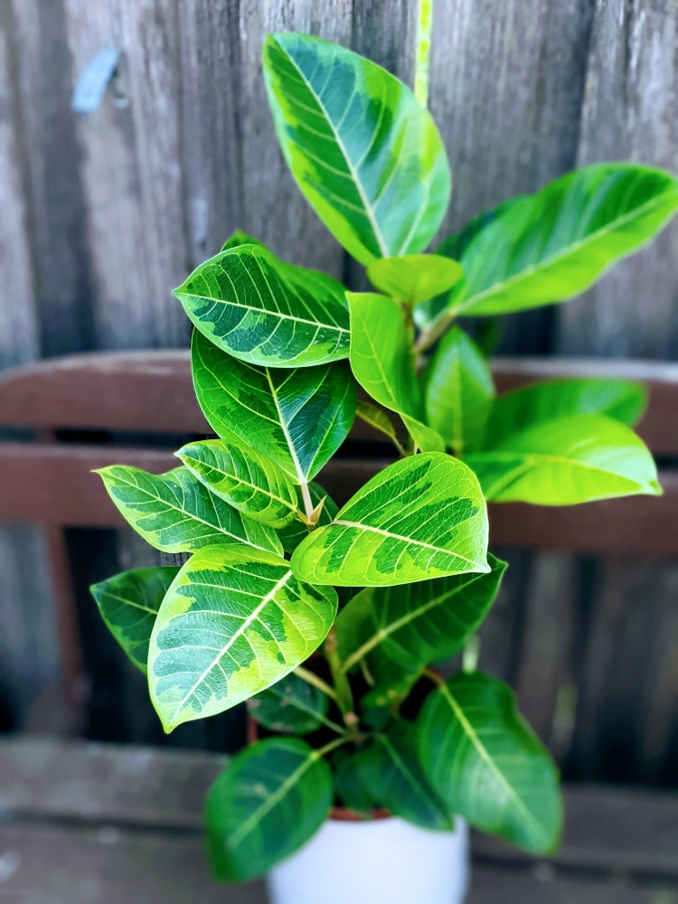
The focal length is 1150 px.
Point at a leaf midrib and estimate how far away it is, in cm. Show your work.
Location: (345, 158)
Opposite edges: (278, 44), (387, 256)
Size in the image = √((387 - 278)² + (256 - 44)²) = 238 px
True size ≈ 14.0 cm
Distance from the camera = focal length × true size / size in the image = 1150 × 14.0 / 238 = 67.6 cm
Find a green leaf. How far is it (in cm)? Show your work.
Location: (357, 145)
Opposite edges: (285, 33), (422, 249)
Size in the image = √((422 - 285)² + (249 - 33)²) = 256 px
True size ≈ 14.6 cm
Distance from the camera = focal length × true size / size in the image = 1150 × 14.6 / 256 = 65.6 cm
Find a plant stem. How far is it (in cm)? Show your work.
Location: (341, 683)
Opposite edges: (330, 628), (354, 738)
Size in the image = √((354 - 330)² + (738 - 628)²) = 113 px
True size ≈ 6.9 cm
Distance from the camera = focal length × true size / size in the image = 1150 × 6.9 / 113 = 70.2 cm
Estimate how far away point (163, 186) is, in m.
0.768
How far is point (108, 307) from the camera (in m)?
0.817
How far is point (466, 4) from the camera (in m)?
0.693
